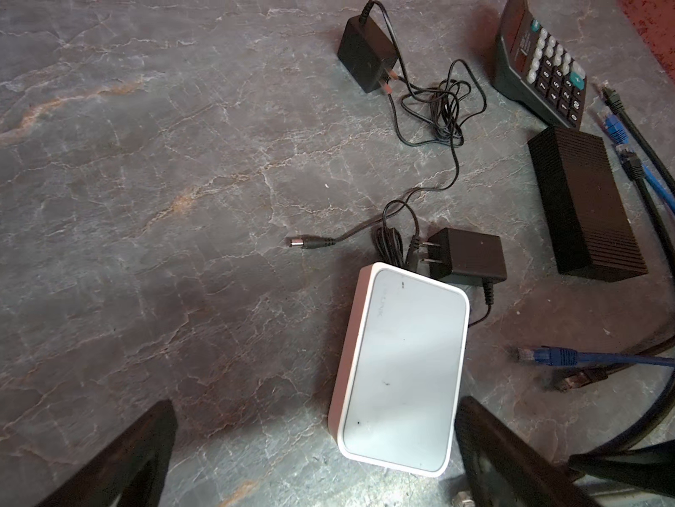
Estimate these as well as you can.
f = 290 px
Input: Does the adapter located at (x=367, y=51) fit in 10 centimeters of space side to side? Yes or no?
Output: Yes.
